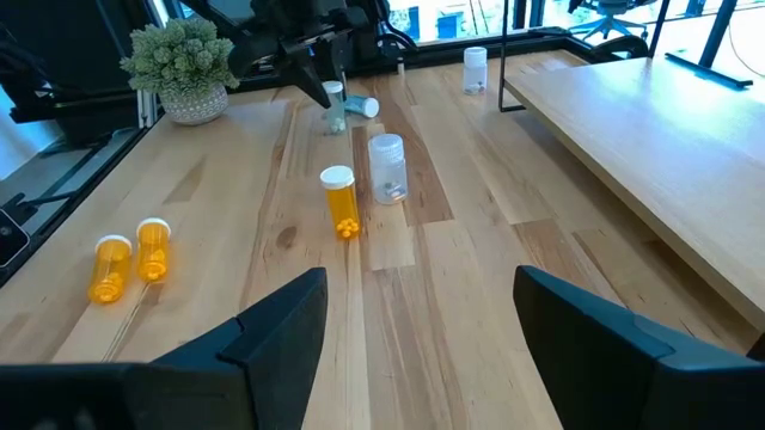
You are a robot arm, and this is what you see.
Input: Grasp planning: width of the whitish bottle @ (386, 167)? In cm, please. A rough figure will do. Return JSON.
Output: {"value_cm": 3}
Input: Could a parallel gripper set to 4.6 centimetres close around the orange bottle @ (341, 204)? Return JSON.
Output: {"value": true}
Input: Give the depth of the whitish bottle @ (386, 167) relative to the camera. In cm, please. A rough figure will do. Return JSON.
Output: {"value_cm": 35}
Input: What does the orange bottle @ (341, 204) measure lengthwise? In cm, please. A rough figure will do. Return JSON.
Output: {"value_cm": 7}
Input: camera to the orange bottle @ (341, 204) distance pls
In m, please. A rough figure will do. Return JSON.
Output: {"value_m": 0.32}
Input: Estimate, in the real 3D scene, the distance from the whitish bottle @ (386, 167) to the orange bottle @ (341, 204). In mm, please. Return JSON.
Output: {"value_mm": 62}
